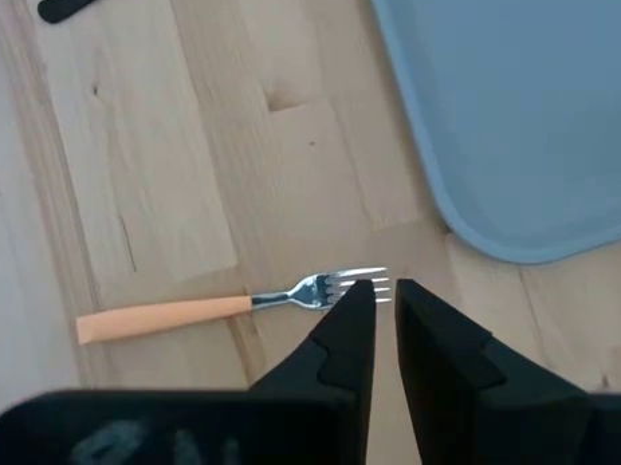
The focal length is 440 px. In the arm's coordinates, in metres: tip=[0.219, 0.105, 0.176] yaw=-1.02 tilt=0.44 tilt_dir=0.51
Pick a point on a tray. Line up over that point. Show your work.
Tray: pixel (558, 74)
Where the gripper would land: (359, 274)
Gap right in the picture ≈ 0.149 m
Gap up in the picture ≈ 0.147 m
Picture right, in the arm's axes = (cos(yaw), sin(yaw)) = (cos(-1.02), sin(-1.02)) = (0.523, -0.852)
Picture up, in the arm's axes = (-sin(yaw), cos(yaw)) = (0.852, 0.523)
Move = gap right · picture right + gap up · picture up = 0.149 · (0.523, -0.852) + 0.147 · (0.852, 0.523) = (0.203, -0.050) m
Target = tip + move = (0.219, 0.105) + (0.203, -0.050) = (0.422, 0.055) m
Distance to move = √(0.203² + (-0.050)²) = 0.209 m
Lined up before the move (within 0.02 m)? 0.209 ≥ 0.02, so no
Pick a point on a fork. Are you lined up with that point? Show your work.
Fork: pixel (319, 290)
Where the gripper would land: (359, 274)
Gap right in the picture ≈ -0.026 m
Gap up in the picture ≈ -0.010 m
Picture right, in the arm's axes = (cos(yaw), sin(yaw)) = (cos(-1.02), sin(-1.02)) = (0.523, -0.852)
Picture up, in the arm's axes = (-sin(yaw), cos(yaw)) = (0.852, 0.523)
Move = gap right · picture right + gap up · picture up = -0.026 · (0.523, -0.852) + (-0.010) · (0.852, 0.523) = (-0.022, 0.017) m
Target = tip + move = (0.219, 0.105) + (-0.022, 0.017) = (0.197, 0.122) m
Distance to move = √((-0.022)² + 0.017²) = 0.028 m
Lined up (within 0.02 m)? 0.028 ≥ 0.02, so no
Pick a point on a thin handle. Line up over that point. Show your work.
Thin handle: pixel (141, 319)
Where the gripper would land: (359, 274)
Gap right in the picture ≈ -0.140 m
Gap up in the picture ≈ -0.028 m
Picture right, in the arm's axes = (cos(yaw), sin(yaw)) = (cos(-1.02), sin(-1.02)) = (0.523, -0.852)
Picture up, in the arm's axes = (-sin(yaw), cos(yaw)) = (0.852, 0.523)
Move = gap right · picture right + gap up · picture up = -0.140 · (0.523, -0.852) + (-0.028) · (0.852, 0.523) = (-0.097, 0.105) m
Target = tip + move = (0.219, 0.105) + (-0.097, 0.105) = (0.122, 0.210) m
Distance to move = √((-0.097)² + 0.105²) = 0.143 m
Lined up before the move (within 0.02 m)? 0.143 ≥ 0.02, so no
